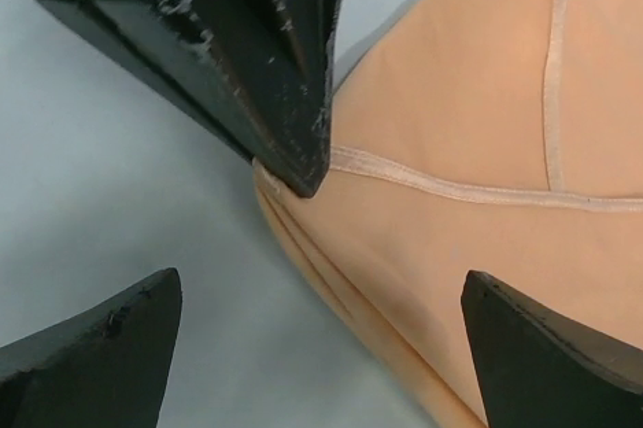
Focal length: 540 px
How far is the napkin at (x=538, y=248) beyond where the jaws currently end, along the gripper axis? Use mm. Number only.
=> 61
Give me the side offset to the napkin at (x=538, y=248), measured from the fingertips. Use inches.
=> right 4
